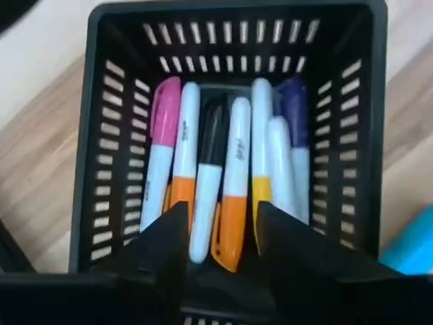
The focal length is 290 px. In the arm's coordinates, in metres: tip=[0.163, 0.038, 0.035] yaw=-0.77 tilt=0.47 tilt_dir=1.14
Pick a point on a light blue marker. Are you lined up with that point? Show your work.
Light blue marker: at (426, 236)
Spot straight below the gripper: (230, 211)
Gap right in the picture ≈ 0.089 m
Gap up in the picture ≈ -0.011 m
Picture right, in the arm's axes = (cos(yaw), sin(yaw)) = (cos(-0.77), sin(-0.77)) = (0.718, -0.696)
Picture up, in the arm's axes = (-sin(yaw), cos(yaw)) = (0.696, 0.718)
Move = gap right × picture right + gap up × picture up = 0.089 × (0.718, -0.696) + (-0.011) × (0.696, 0.718) = (0.056, -0.070) m
New position = tip + move = (0.163, 0.038) + (0.056, -0.070) = (0.219, -0.032) m
Length of the move = √(0.056² + (-0.070)²) = 0.090 m
Lined up (within 0.02 m)? 0.090 ≥ 0.02, so no
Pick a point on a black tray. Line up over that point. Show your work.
Black tray: at (363, 163)
Spot straight below the gripper: (230, 211)
Gap right in the picture ≈ 0.051 m
Gap up in the picture ≈ 0.020 m
Picture right, in the arm's axes = (cos(yaw), sin(yaw)) = (cos(-0.77), sin(-0.77)) = (0.718, -0.696)
Picture up, in the arm's axes = (-sin(yaw), cos(yaw)) = (0.696, 0.718)
Move = gap right × picture right + gap up × picture up = 0.051 × (0.718, -0.696) + 0.020 × (0.696, 0.718) = (0.051, -0.021) m
New position = tip + move = (0.163, 0.038) + (0.051, -0.021) = (0.214, 0.017) m
Length of the move = √(0.051² + (-0.021)²) = 0.055 m
Already lined up (within 0.02 m)? 0.055 ≥ 0.02, so no
